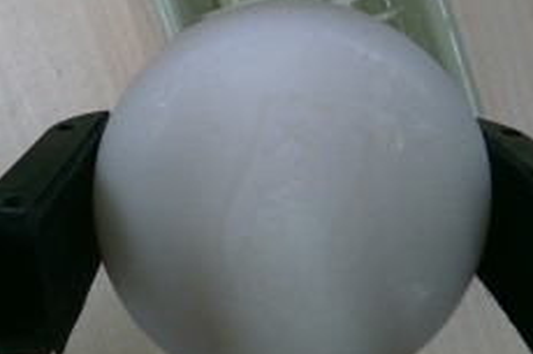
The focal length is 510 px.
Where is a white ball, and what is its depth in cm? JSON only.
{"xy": [293, 200], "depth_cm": 7.0}
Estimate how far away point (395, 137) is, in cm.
7.1
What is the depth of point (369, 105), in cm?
7.1
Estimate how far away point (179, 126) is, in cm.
7.2
